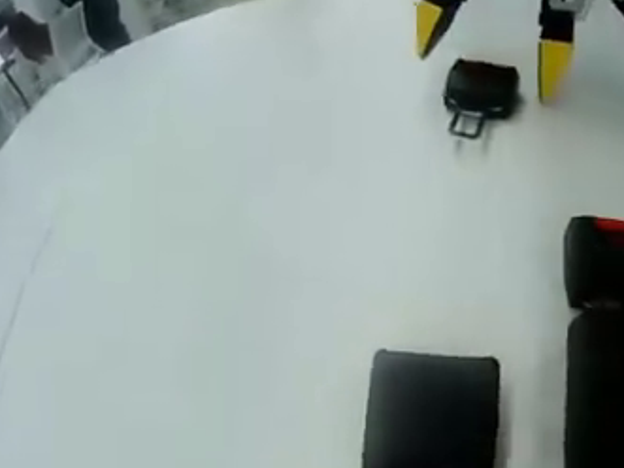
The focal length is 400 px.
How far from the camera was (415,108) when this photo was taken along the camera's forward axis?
278 millimetres

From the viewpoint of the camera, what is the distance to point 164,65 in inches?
19.71

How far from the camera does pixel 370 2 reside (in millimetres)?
462

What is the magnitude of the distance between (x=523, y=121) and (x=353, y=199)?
0.445 ft

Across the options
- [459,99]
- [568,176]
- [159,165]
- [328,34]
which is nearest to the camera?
[568,176]

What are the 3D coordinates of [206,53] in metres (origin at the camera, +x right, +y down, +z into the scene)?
(-0.146, -0.235, 0.473)

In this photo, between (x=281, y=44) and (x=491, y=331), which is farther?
(x=281, y=44)

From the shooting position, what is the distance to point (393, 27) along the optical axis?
38.7 centimetres

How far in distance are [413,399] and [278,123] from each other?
0.24 meters

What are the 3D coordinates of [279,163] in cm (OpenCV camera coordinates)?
(-2.3, -4.9, 27.4)

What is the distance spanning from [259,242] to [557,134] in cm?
20.9

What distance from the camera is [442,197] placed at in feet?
0.72

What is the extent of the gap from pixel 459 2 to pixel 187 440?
328 mm

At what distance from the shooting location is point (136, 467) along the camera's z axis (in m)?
0.17

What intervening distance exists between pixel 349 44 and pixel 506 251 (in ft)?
0.94

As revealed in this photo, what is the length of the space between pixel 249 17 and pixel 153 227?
410mm

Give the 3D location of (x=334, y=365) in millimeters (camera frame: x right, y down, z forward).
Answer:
(9, 60, 175)

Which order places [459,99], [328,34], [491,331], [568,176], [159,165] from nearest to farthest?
[491,331], [568,176], [459,99], [159,165], [328,34]

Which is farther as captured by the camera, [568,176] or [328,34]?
[328,34]

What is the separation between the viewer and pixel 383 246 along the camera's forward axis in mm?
208

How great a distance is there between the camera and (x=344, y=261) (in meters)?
0.21

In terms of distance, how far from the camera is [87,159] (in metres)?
0.39

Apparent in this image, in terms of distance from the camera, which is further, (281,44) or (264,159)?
(281,44)
